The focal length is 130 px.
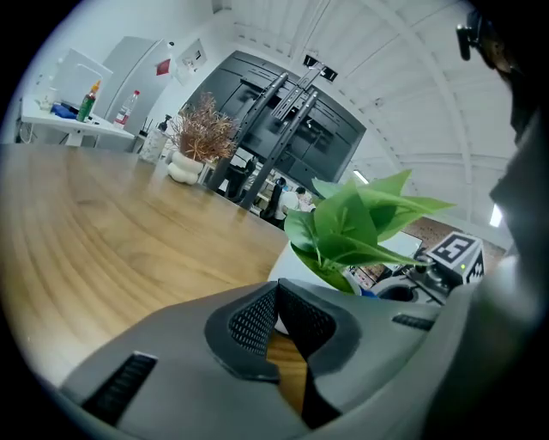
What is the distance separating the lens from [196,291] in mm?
106

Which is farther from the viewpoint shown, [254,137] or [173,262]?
[254,137]

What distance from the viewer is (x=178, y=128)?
276 millimetres

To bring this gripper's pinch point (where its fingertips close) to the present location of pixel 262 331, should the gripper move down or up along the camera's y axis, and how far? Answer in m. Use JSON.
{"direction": "down", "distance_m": 0.024}

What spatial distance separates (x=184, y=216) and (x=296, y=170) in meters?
0.660

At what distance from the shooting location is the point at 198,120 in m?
0.276

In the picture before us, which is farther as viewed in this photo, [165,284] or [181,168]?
[181,168]

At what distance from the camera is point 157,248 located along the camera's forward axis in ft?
0.377

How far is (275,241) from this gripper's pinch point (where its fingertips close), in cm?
27.0

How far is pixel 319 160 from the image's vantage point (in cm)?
75.9

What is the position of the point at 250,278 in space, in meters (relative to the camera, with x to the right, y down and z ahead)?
(-0.035, 0.085, 0.171)

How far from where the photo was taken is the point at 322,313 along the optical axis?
0.200ft

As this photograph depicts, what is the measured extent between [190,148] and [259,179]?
37.4cm

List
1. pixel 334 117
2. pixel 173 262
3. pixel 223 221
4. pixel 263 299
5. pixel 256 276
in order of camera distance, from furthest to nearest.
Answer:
pixel 334 117 → pixel 223 221 → pixel 256 276 → pixel 173 262 → pixel 263 299

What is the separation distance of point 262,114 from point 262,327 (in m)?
0.879

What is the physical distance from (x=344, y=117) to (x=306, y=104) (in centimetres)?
35.8

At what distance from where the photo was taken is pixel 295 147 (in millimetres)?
721

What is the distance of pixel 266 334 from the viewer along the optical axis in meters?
0.075

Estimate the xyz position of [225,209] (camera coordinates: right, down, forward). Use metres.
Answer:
(-0.154, -0.029, 0.379)

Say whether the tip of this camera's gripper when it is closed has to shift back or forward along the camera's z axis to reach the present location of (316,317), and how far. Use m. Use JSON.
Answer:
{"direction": "back", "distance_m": 0.046}

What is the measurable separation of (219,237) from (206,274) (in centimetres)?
9.7

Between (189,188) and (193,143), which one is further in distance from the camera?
(189,188)

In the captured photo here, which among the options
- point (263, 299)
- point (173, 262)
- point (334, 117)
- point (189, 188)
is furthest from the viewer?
point (334, 117)

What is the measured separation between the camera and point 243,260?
20.1cm

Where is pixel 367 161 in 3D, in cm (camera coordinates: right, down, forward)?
(241.1, -151.5, 281.5)

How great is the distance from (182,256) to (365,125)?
2.873 meters

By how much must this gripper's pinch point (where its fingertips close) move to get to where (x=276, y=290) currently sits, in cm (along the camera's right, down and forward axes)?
(-0.7, 0.6, -1.1)
